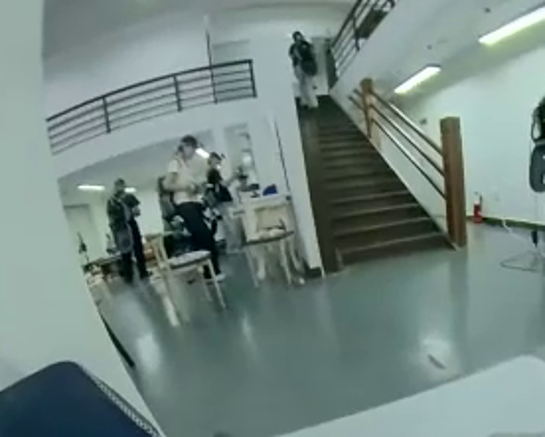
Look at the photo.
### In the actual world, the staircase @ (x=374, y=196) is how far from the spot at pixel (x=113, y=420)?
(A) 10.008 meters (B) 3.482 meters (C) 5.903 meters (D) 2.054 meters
(B) 3.482 meters

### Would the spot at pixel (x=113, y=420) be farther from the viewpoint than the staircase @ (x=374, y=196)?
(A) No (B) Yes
(A) No

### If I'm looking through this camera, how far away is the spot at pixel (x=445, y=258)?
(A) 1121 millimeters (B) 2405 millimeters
(B) 2405 millimeters

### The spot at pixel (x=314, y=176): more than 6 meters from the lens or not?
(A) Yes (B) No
(B) No

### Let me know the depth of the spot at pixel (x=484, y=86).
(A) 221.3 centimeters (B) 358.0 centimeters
(B) 358.0 centimeters

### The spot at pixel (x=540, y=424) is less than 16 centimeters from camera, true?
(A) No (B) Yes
(A) No

